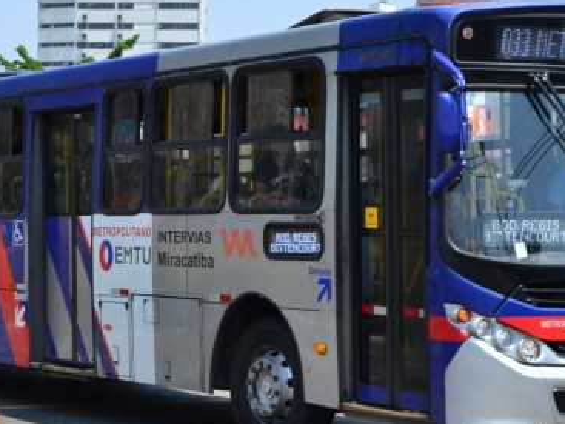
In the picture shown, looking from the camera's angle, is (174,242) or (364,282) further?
(174,242)

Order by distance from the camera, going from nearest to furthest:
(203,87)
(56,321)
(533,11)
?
(533,11) → (203,87) → (56,321)

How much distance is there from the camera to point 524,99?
975cm

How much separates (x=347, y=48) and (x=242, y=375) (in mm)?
2624

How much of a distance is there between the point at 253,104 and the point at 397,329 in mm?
2253

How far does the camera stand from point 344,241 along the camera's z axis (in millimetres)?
10516

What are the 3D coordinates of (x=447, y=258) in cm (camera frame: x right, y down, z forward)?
(102, 29, 960)

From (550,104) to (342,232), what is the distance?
169 centimetres

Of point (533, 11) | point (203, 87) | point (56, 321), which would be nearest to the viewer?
point (533, 11)

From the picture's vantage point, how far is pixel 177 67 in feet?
40.7

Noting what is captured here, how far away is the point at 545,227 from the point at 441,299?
0.78 metres

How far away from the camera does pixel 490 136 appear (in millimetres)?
9637

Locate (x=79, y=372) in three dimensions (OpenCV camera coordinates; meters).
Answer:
(-1.81, 1.42, 13.77)

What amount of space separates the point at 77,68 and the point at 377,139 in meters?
4.40

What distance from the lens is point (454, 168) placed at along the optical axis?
9457 millimetres

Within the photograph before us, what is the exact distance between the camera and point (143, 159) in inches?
505

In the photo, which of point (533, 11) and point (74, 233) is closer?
point (533, 11)

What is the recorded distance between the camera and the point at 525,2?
390 inches

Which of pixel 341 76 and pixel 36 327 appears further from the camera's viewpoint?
pixel 36 327

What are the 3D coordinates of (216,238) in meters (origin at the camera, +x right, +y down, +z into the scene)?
(-0.51, 0.20, 11.84)

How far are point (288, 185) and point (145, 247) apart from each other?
212cm

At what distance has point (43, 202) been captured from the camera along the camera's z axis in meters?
14.5

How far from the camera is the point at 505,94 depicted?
972 centimetres
